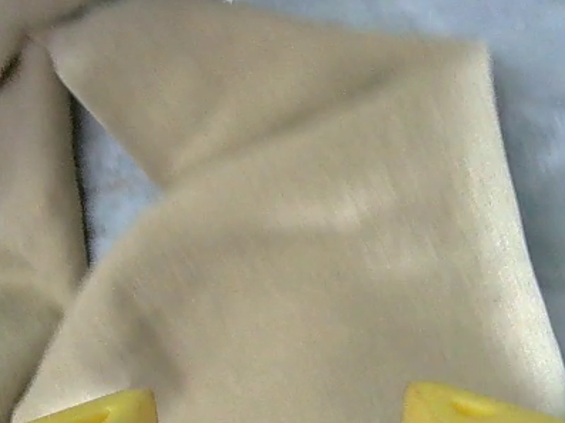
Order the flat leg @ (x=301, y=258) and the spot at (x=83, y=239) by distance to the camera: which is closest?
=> The closer one is the flat leg @ (x=301, y=258).
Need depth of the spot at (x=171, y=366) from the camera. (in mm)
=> That's 192 millimetres.
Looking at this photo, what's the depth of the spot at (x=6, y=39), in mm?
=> 222 millimetres or so.
